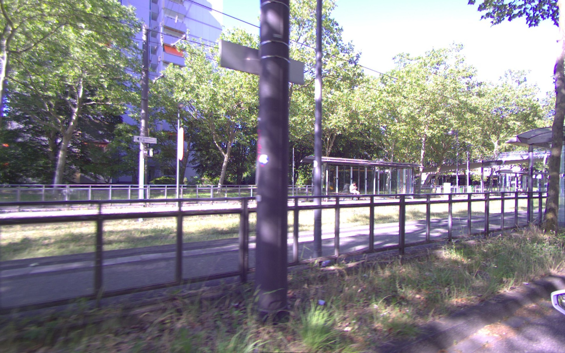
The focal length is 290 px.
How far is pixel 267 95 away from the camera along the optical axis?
106 inches

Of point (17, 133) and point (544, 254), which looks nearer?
point (544, 254)

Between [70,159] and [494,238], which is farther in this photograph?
[70,159]

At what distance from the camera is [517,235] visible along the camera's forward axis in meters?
5.99

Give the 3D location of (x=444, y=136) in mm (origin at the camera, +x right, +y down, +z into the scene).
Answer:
(23374, -5943, 42343)

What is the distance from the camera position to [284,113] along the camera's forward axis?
283 cm

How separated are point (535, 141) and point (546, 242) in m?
4.51

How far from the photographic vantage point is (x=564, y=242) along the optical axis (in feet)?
19.2

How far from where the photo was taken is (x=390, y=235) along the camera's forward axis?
6106 mm

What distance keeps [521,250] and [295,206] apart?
169 inches

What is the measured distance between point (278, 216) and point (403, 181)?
836 inches

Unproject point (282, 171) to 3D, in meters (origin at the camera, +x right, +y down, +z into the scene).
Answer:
(-0.02, -0.07, 2.79)

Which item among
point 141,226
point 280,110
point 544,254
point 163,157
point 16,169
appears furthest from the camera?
point 163,157

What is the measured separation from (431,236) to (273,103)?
4.97 meters

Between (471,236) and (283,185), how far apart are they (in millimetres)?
4710

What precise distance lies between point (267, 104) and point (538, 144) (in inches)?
428

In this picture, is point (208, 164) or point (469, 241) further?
point (208, 164)

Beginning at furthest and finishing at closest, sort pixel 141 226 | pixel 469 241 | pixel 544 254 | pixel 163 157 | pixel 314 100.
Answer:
pixel 163 157 → pixel 141 226 → pixel 469 241 → pixel 544 254 → pixel 314 100

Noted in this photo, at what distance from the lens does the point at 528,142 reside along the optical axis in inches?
359

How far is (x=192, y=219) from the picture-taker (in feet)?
33.5

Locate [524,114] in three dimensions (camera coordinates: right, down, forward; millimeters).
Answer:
(24173, -6235, 29170)

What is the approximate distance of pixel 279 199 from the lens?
2739 mm

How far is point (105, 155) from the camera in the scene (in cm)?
3249
